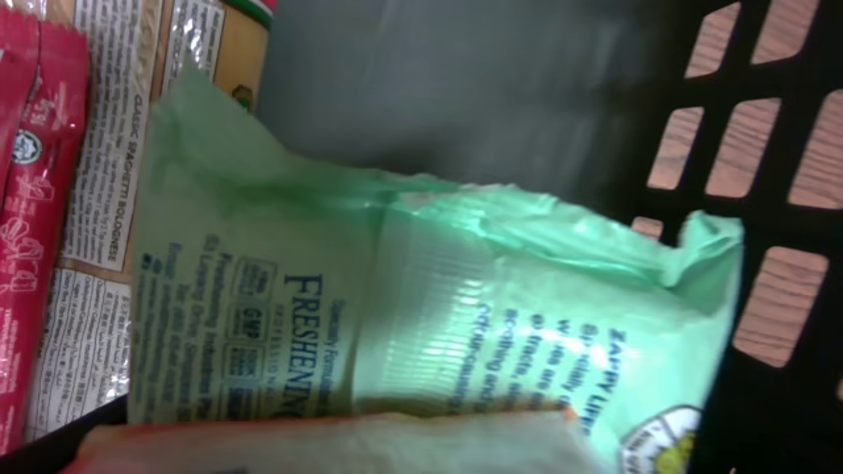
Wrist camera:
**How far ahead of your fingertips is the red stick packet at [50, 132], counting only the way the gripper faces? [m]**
0.033

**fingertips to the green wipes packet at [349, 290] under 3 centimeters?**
nope

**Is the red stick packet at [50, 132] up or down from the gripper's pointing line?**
up

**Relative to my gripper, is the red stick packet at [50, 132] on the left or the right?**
left

